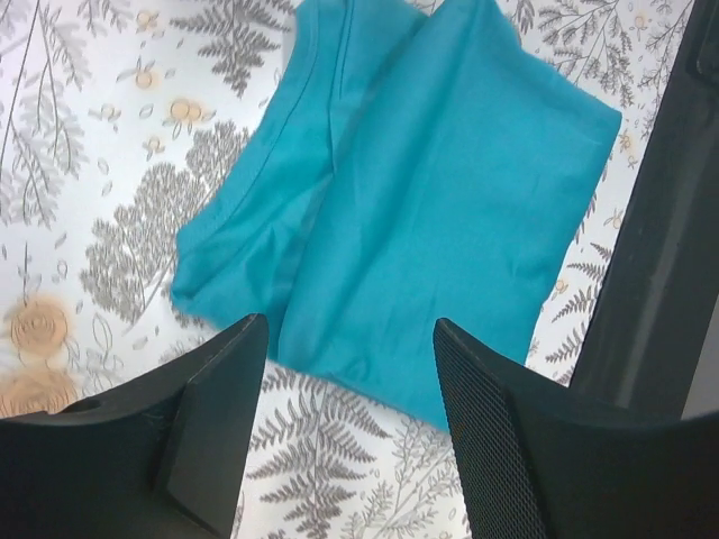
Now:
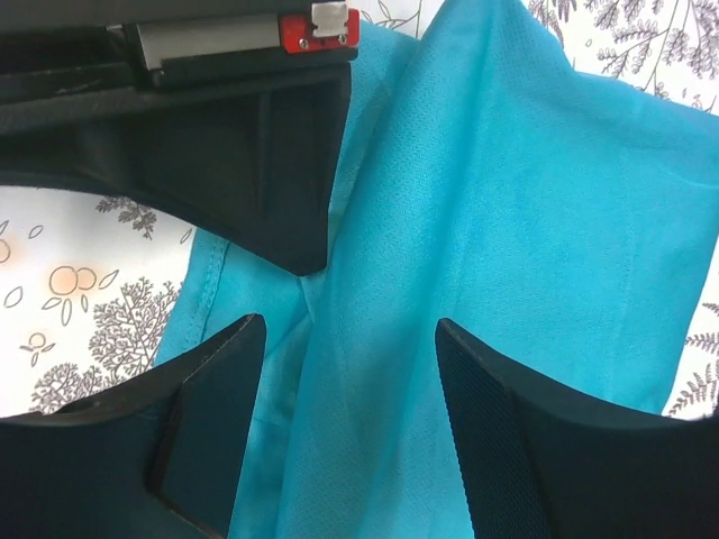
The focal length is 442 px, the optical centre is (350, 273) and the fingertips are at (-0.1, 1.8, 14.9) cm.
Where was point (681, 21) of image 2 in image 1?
[597, 54]
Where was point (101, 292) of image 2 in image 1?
[202, 123]
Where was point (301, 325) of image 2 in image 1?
[326, 178]
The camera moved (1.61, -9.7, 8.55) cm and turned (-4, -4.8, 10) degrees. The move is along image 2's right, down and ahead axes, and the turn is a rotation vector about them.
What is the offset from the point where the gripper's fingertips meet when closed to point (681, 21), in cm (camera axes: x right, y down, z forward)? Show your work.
In image 1: (597, 54)
Lens distortion: small
Without the rotation = (597, 54) rotated by (4, 4.8, -10) degrees = (610, -46)
Disparity in x = 610 - 681 = -71 px
Pixels from centre = 610 - 350 = 260 px
Depth = (focal length * move right - pixels from centre * move ahead) / disparity = (442 * 1.61 - 260 * 8.55) / (-71) = (711.62 - 2223) / (-71) = -1511.38 / (-71) = 21.3 cm
Right of the camera ≈ 16.1 cm
Down from the camera ≈ -12.3 cm
From the fingertips = (right, down, depth) - fingertips = (16.1, -12.3, 21.3) - (-0.1, 1.8, 14.9) = (16.2, -14.1, 6.4) cm
Between the fingers? no
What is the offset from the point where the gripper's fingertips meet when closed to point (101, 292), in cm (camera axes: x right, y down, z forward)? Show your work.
In image 1: (202, 123)
Lens distortion: small
Without the rotation = (202, 123) rotated by (4, 4.8, -10) degrees = (213, 117)
Disparity in y = 117 - 292 = -175 px
Pixels from centre = 117 - 273 = -156 px
Depth = (focal length * move down - pixels from centre * move ahead) / disparity = (442 * (-9.7) - (-156) * 8.55) / (-175) = (-4287.4 - (-1333.8)) / (-175) = -2953.6 / (-175) = 16.9 cm
Right of the camera = (x - centre x) * depth / focal length = (101 - 350) * 16.9 / 442 = -9.5 cm
Down from the camera = (y - centre y) * depth / focal length = (292 - 273) * 16.9 / 442 = 0.7 cm
From the fingertips = (right, down, depth) - fingertips = (-9.5, 0.7, 16.9) - (-0.1, 1.8, 14.9) = (-9.4, -1.1, 2.0) cm
Between the fingers? no
